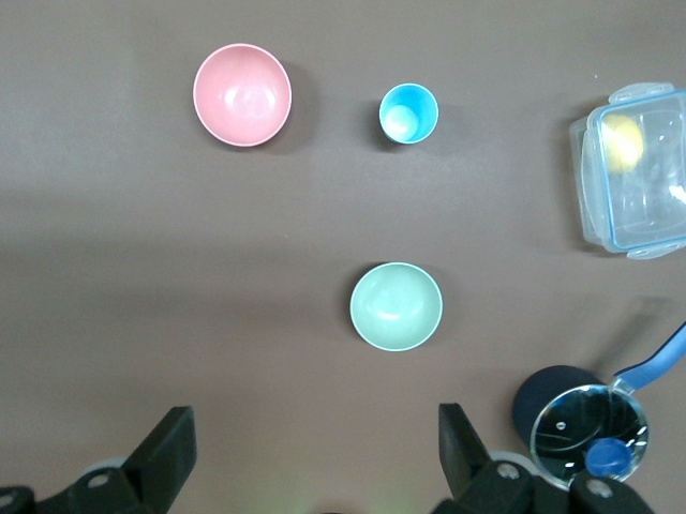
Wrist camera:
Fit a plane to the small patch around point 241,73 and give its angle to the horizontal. 30°
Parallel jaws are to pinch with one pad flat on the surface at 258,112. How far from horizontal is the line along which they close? 89°
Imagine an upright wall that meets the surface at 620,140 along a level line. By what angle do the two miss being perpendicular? 6°
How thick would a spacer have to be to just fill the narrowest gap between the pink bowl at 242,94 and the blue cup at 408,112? 0.127 m
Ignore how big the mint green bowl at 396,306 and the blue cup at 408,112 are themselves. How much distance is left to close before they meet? 0.175 m
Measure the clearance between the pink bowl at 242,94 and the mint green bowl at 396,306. 0.243 m
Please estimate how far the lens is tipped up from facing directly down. 9°
